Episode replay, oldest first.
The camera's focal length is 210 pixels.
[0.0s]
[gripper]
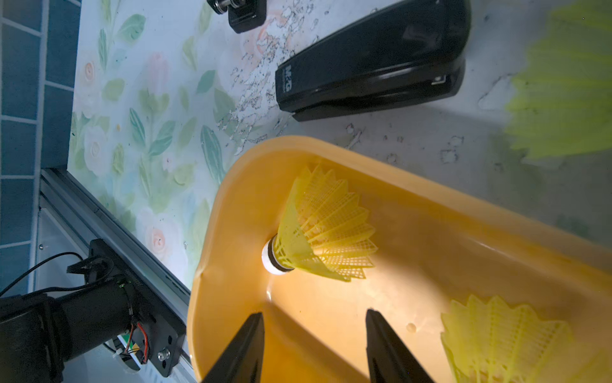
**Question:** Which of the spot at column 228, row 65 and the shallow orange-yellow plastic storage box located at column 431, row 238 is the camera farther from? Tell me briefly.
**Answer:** the spot at column 228, row 65

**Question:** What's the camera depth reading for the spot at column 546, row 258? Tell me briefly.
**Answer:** It's 0.110m away.

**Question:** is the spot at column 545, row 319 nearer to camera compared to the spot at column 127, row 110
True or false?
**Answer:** true

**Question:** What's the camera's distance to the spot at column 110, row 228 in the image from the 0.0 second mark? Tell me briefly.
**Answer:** It's about 0.297m away.

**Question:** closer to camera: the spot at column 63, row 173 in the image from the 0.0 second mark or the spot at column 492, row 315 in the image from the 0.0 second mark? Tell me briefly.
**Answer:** I'd say the spot at column 492, row 315 in the image from the 0.0 second mark.

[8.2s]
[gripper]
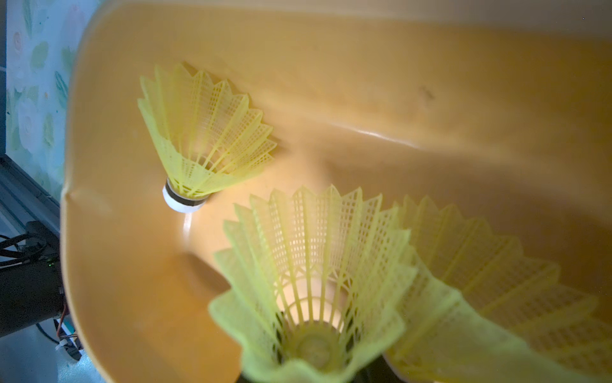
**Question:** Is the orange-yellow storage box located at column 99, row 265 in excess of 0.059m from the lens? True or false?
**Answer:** true

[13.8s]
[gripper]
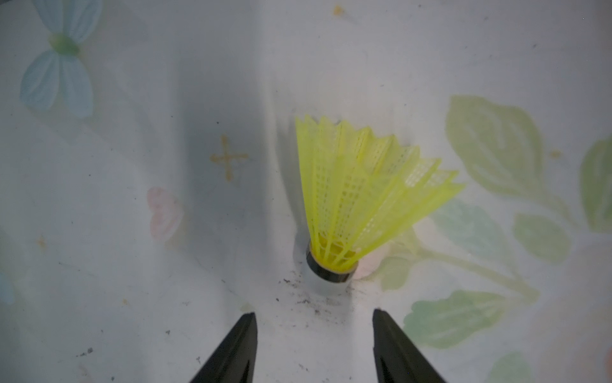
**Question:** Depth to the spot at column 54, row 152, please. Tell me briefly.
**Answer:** 0.178m, roughly.

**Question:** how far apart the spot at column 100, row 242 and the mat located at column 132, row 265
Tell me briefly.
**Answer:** Around 0.037m, point to point.

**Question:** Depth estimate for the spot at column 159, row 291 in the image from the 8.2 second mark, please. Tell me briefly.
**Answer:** Estimated at 0.146m.

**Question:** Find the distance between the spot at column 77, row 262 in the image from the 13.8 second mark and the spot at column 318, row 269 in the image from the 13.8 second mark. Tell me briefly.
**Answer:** Around 0.227m.

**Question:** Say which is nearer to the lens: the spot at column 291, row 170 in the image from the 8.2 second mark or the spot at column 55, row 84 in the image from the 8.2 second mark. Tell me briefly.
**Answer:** Closer: the spot at column 291, row 170 in the image from the 8.2 second mark

